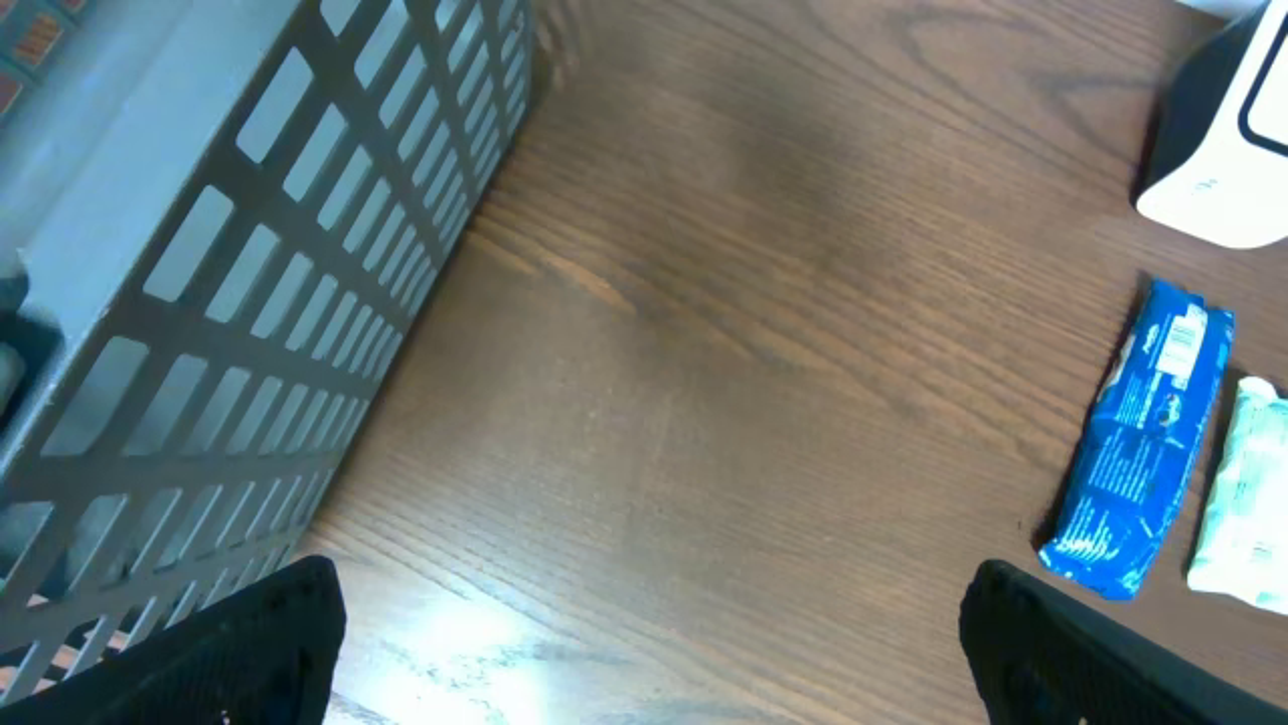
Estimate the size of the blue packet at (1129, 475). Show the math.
Physical span: about 19.1 cm
Edges: (1088, 586), (1196, 296)
Span in the image = sqrt((1196 - 1088)^2 + (586 - 296)^2) = 309 px
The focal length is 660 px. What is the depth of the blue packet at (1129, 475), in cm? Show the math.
Depth = focal length * physical span / span in the image = 660 * 19.1 / 309 = 40.8 cm
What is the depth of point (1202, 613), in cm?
38.8
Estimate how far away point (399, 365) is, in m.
0.363
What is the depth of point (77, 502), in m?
0.152
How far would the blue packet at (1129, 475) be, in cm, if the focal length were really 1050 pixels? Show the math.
Depth = focal length * physical span / span in the image = 1050 * 19.1 / 309 = 64.9 cm
